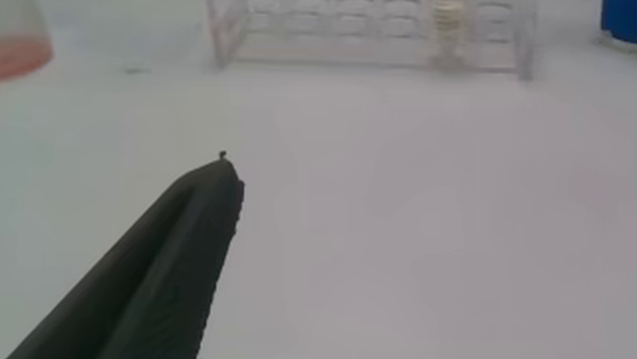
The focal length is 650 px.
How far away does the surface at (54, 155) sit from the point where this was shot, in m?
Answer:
0.428 meters
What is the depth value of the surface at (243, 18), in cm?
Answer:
52.8 centimeters
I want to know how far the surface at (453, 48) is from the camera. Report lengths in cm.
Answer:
48.4 centimeters
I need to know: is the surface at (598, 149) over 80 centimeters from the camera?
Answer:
no
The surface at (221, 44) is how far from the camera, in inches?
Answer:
20.1 inches
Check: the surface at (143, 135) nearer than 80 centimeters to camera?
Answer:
yes
